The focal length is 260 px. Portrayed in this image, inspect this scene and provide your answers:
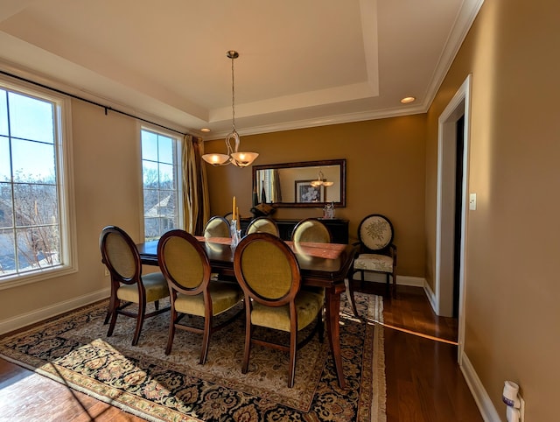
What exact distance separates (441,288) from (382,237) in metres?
1.10

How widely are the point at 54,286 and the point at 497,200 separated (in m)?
3.92

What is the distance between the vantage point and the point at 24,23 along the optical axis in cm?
204

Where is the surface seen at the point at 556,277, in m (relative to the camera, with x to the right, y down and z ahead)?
(0.96, 0.23, 0.91)

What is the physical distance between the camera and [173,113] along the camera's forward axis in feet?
12.2

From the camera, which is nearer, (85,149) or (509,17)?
(509,17)

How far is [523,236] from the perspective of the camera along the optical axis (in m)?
1.12

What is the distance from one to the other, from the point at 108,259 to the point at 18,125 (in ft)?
5.43

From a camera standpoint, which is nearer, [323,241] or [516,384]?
[516,384]

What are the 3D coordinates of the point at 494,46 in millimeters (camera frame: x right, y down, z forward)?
(1163, -889, 1411)

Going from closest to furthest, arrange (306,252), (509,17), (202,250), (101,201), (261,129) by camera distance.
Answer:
(509,17)
(202,250)
(306,252)
(101,201)
(261,129)

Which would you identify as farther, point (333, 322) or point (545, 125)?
point (333, 322)

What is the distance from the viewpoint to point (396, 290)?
348 centimetres

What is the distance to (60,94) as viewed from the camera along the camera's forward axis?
2.79 metres

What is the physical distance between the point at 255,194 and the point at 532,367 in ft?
12.6

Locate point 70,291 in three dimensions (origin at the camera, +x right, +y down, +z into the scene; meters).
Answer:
(-2.34, 0.90, 2.91)

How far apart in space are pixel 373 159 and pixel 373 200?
0.58m

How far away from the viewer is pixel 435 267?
2.88 meters

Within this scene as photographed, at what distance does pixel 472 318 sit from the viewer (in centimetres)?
169

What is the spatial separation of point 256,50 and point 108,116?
2109 mm

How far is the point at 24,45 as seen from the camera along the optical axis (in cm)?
212

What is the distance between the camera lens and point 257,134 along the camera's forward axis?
449cm

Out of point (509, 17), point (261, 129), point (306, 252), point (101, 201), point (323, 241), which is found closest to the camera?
point (509, 17)
